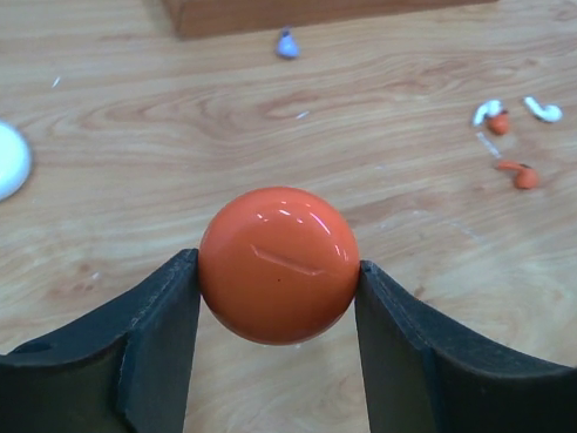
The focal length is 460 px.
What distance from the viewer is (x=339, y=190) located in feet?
1.014

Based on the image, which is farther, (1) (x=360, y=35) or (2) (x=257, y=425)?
(1) (x=360, y=35)

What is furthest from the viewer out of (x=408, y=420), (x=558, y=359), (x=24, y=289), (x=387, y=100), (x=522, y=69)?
(x=522, y=69)

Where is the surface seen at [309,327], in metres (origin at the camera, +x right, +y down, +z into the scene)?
(0.006, 0.032, 0.134)

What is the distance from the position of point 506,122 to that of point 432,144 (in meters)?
0.073

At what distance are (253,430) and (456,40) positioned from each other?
1.226ft

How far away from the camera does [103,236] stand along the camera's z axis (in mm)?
253

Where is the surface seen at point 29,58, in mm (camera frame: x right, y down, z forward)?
(-169, -103, 292)

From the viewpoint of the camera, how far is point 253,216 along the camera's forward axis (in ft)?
0.421

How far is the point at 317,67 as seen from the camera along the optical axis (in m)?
0.357

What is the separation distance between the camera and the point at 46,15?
311mm

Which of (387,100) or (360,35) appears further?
(360,35)

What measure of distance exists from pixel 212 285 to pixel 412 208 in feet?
0.712

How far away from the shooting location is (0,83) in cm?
27.8

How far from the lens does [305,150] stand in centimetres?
31.7

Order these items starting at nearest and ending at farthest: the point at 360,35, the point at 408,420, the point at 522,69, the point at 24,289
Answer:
the point at 408,420 < the point at 24,289 < the point at 360,35 < the point at 522,69

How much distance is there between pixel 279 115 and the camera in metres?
0.325

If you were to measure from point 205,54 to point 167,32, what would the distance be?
1.31 inches

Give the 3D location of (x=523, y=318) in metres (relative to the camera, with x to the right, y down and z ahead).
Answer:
(0.154, 0.067, 0.302)

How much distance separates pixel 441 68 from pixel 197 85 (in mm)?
216

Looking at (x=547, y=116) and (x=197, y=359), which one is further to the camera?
(x=547, y=116)

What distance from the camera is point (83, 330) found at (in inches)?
3.35

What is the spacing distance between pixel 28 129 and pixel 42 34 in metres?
0.079
